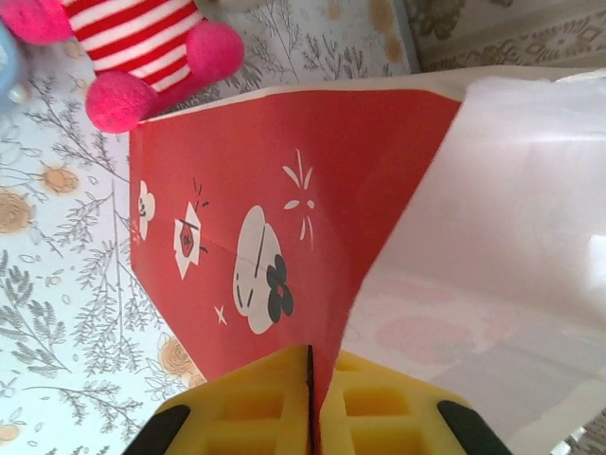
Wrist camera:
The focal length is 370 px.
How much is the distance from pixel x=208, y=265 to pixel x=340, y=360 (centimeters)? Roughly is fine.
9 centimetres
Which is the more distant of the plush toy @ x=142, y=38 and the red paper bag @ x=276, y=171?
the plush toy
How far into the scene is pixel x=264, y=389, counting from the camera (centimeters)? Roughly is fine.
7 centimetres
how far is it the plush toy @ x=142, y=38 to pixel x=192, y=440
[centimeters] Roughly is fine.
25 centimetres
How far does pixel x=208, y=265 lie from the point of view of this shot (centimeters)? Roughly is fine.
15 centimetres
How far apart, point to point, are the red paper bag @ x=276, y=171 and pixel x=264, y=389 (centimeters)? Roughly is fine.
6 centimetres
